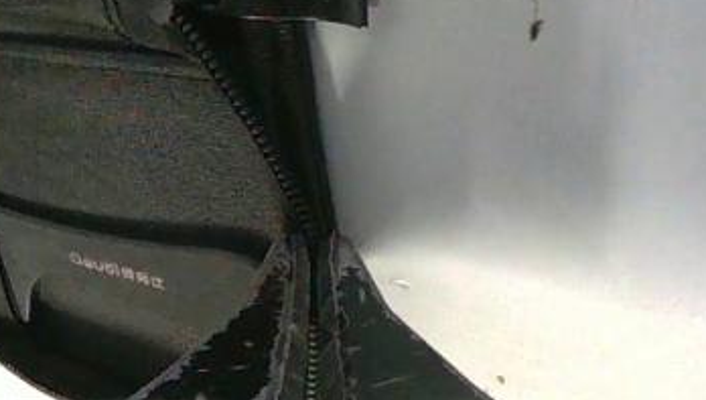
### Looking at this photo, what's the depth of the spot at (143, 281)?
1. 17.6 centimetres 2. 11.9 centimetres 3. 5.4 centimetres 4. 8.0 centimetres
1

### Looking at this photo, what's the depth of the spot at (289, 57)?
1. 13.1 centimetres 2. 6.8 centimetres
1

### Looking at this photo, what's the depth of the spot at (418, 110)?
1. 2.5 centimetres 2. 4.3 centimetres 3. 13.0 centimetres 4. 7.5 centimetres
3

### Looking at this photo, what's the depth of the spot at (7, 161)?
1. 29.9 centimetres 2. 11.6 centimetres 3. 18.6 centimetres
3

